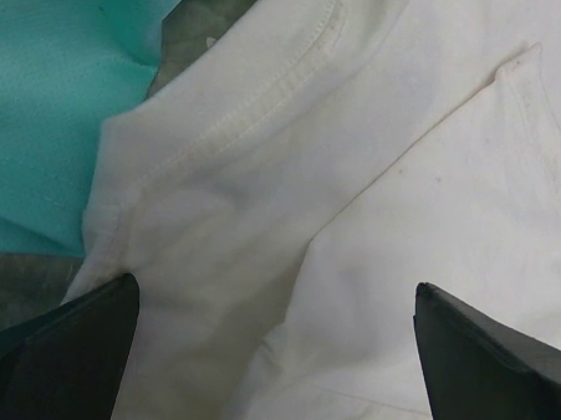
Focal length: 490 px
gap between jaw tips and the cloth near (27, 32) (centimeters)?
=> 9.6 centimeters
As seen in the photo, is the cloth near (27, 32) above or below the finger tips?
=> above
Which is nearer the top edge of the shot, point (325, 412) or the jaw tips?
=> the jaw tips
